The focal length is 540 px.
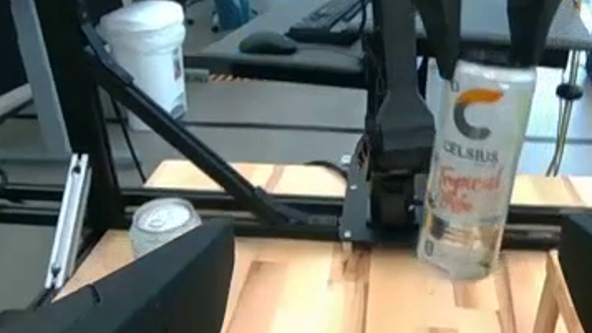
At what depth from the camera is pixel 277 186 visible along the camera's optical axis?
78.6 cm

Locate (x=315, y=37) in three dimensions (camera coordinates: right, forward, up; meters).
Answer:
(0.046, 1.170, 0.284)

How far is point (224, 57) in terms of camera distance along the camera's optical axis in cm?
114.0

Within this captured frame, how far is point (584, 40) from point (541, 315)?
69.2 cm

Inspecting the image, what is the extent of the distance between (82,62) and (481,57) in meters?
0.45

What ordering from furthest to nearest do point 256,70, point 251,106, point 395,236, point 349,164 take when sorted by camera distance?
point 251,106
point 256,70
point 349,164
point 395,236

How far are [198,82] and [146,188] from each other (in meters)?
2.88

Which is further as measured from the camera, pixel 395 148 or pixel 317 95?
pixel 317 95

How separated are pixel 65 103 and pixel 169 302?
606 mm

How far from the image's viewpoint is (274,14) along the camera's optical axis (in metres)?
1.34

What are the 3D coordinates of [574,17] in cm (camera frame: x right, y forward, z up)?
(57.0, 103.1, 30.5)

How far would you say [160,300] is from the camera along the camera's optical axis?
0.08m

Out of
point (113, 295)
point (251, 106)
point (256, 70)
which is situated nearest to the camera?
point (113, 295)

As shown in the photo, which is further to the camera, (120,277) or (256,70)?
(256,70)

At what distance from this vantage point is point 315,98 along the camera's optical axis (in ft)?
10.73

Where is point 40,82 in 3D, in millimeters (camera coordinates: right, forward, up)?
(-1129, 2506, 381)

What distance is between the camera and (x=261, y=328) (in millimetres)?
554

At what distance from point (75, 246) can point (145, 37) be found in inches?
85.53

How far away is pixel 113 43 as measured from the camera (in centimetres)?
265.5

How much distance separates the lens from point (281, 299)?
590 millimetres

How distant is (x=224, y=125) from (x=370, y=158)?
94.92 inches

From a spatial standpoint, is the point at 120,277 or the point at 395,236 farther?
the point at 395,236

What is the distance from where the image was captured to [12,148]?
9.128 ft
